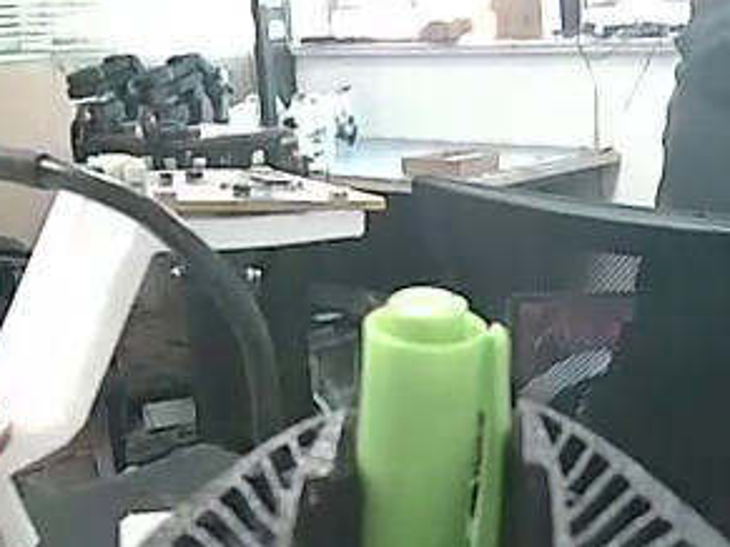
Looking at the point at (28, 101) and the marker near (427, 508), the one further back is the point at (28, 101).
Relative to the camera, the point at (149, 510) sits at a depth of 0.66 m.
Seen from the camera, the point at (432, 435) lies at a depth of 0.13 m.
